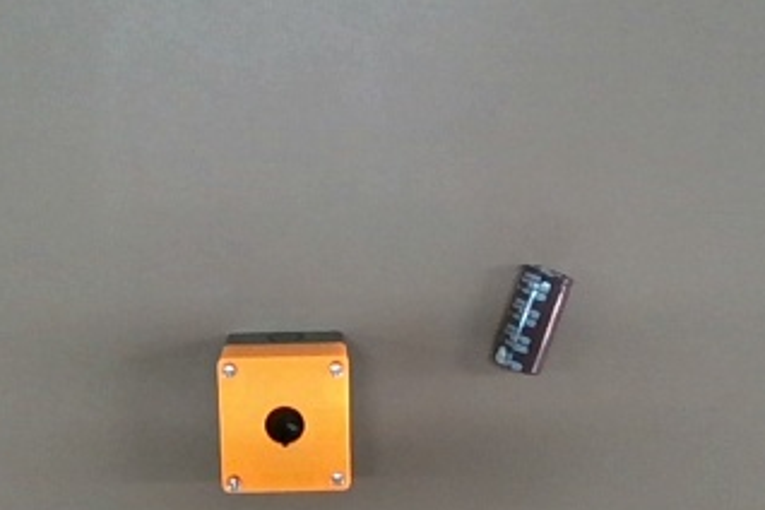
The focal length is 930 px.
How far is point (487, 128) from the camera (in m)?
0.553
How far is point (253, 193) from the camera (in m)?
0.557
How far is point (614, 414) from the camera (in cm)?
58.4
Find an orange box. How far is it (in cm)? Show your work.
Position in the image: (285, 383)
Edges: (220, 412), (347, 412)
Size in pixels = 347 − 220 = 127 px
Physical size ≈ 7.0 cm
Depth = focal length × physical size ÷ size in pixels = 930 × 7.0 ÷ 127 = 51.3 cm
